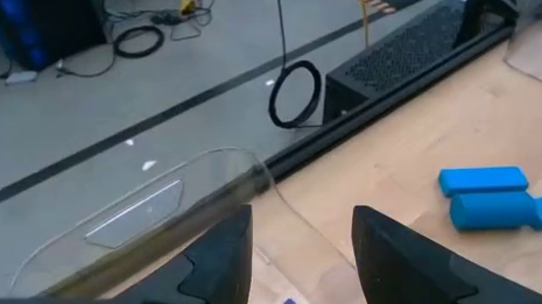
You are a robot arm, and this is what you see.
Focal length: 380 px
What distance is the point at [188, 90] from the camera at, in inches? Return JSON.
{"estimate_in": 73.3}
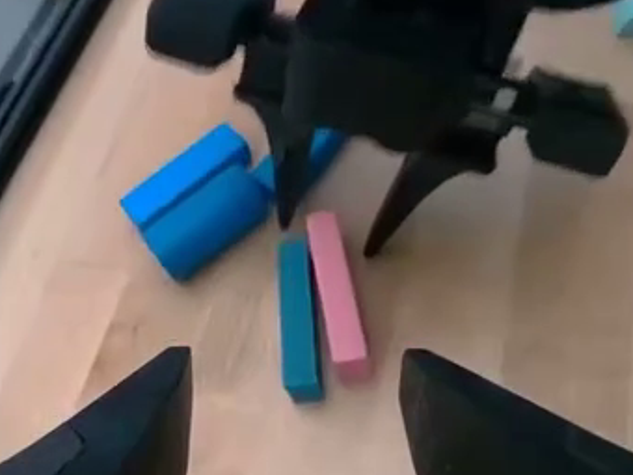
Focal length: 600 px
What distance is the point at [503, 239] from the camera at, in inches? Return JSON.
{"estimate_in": 11.5}
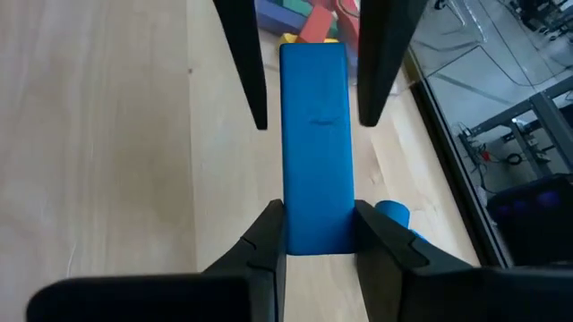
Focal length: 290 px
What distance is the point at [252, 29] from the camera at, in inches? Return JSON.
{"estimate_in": 3.7}
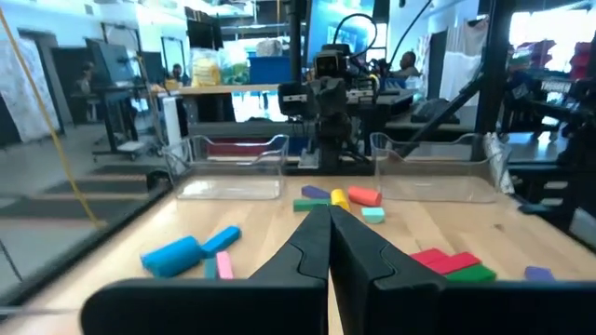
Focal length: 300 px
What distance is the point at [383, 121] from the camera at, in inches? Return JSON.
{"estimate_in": 48.9}
